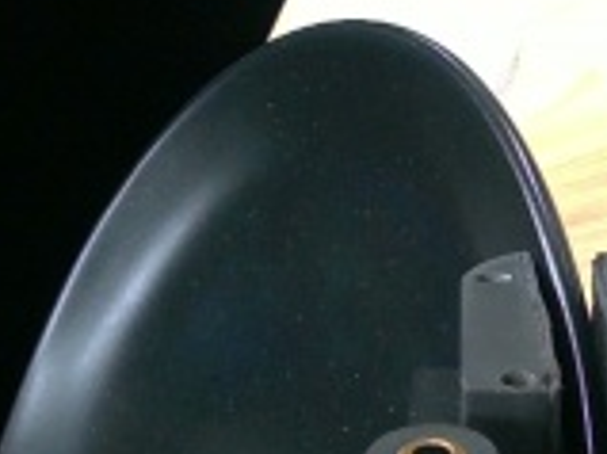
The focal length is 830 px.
Taking depth into account, the point at 334,24 and the point at 475,291 are twelve centimetres apart.
Seen from the camera, the point at 364,40 lies at a depth of nineteen centimetres.
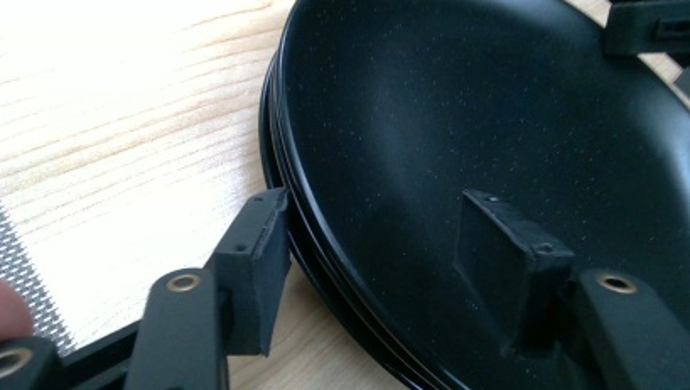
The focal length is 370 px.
Taking depth into account, the point at 29,115 and the point at 427,166 are fifteen centimetres apart.
Seen from the camera, the point at 262,242 lies at a depth of seven centimetres.
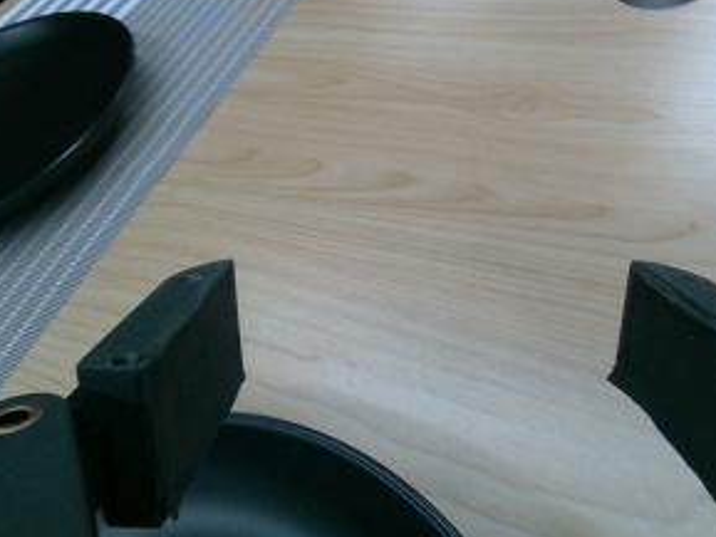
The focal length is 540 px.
Taking depth into account, the point at 620,283 and the point at 685,518 are eight centimetres apart.
Seen from the camera, the point at 18,258 lies at a depth of twenty-nine centimetres.
